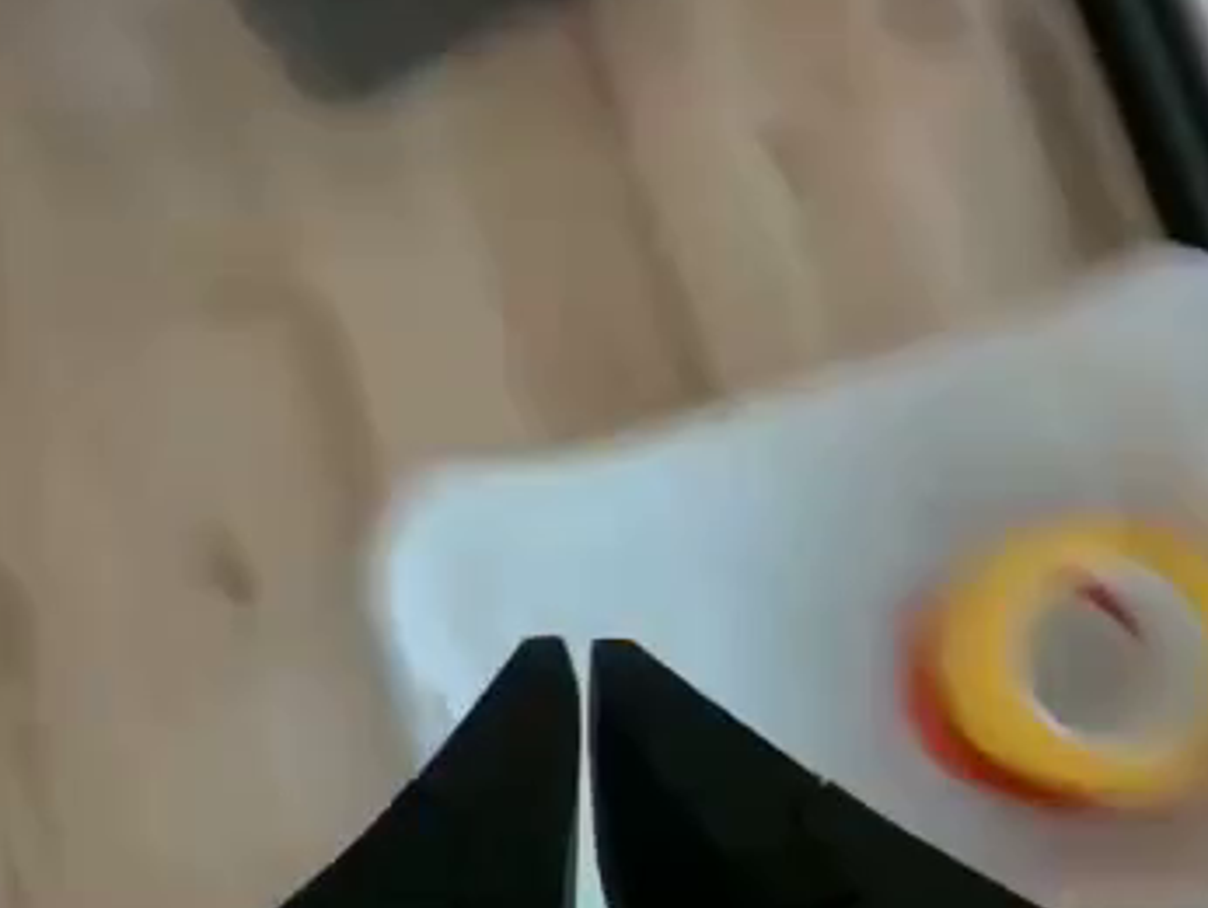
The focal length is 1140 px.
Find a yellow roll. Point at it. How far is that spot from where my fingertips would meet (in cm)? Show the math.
Where the fingertips would meet: pixel (604, 706), depth ≈ 10.9 cm
Yellow roll: pixel (1118, 773), depth ≈ 24.6 cm
Forward = object depth − fingertip depth = 24.6 − 10.9 = 13.7 cm
Right of the fingertips ≈ 12.6 cm
Down from the fingertips ≈ 3.9 cm
Straight-line distance = √(forward² + right² + down²) = √(13.7² + 12.6² + 3.9²) = 19.0 cm
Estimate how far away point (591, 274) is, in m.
0.320
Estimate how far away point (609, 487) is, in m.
0.263
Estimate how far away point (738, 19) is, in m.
0.325
